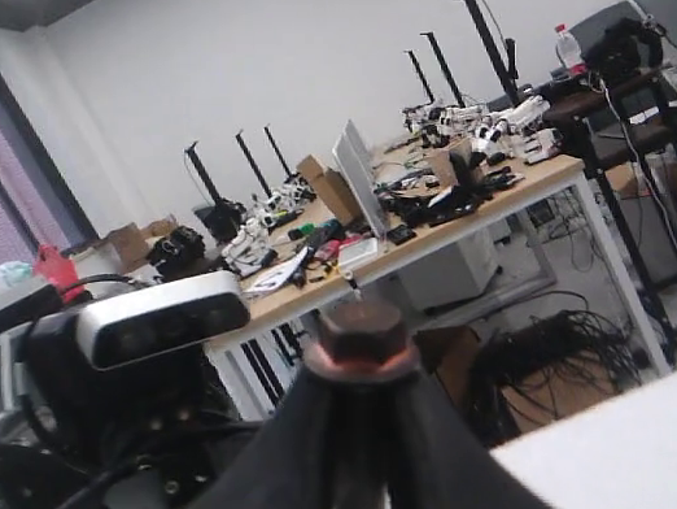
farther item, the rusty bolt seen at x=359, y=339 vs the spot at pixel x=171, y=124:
the spot at pixel x=171, y=124
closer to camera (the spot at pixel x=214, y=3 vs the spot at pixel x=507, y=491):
the spot at pixel x=507, y=491
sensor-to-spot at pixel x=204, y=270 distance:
2.71 m
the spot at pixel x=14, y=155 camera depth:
4.44 m
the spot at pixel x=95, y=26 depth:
4.76 m
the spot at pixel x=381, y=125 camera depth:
4.75 m
